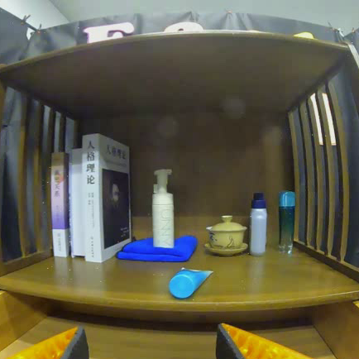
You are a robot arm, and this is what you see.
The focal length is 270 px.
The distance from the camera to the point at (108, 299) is 11 inches.
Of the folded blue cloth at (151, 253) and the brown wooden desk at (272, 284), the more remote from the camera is the folded blue cloth.
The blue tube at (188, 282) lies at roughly 11 inches from the camera.
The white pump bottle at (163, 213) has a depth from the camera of 21 inches.
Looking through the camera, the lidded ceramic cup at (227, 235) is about 20 inches away.
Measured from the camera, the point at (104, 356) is 11 inches away.
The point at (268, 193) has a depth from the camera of 25 inches.
